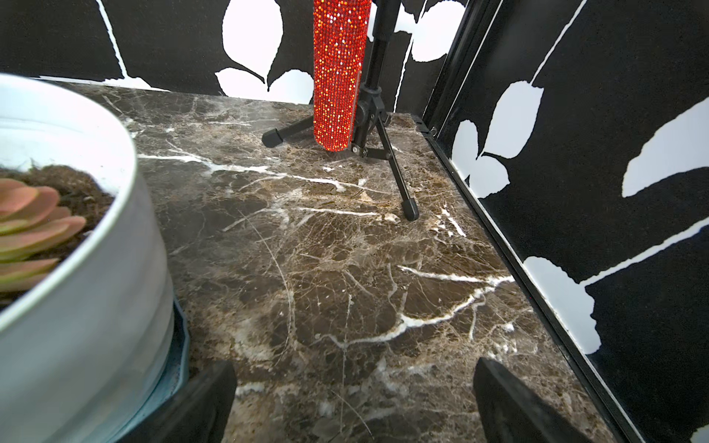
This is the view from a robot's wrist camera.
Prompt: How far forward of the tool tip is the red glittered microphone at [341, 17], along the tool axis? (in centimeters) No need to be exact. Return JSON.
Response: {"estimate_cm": 14}

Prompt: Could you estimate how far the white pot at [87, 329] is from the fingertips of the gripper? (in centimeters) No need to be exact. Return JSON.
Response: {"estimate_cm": 8}

